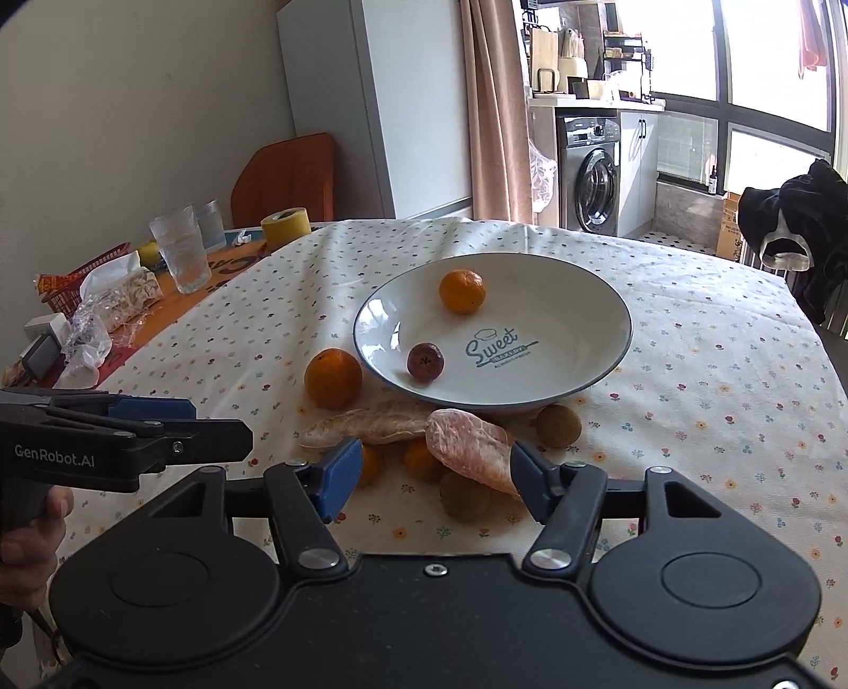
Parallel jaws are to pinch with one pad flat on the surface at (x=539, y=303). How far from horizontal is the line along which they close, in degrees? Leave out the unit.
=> 62
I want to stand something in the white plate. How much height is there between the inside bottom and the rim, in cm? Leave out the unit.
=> 3.3
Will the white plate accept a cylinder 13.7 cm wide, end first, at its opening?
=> Yes.
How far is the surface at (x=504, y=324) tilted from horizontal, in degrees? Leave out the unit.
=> 4
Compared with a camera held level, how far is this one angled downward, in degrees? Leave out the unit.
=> 35
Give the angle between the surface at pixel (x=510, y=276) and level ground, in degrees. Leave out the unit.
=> 37
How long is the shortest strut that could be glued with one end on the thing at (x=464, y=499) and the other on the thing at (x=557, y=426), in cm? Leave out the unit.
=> 5.2
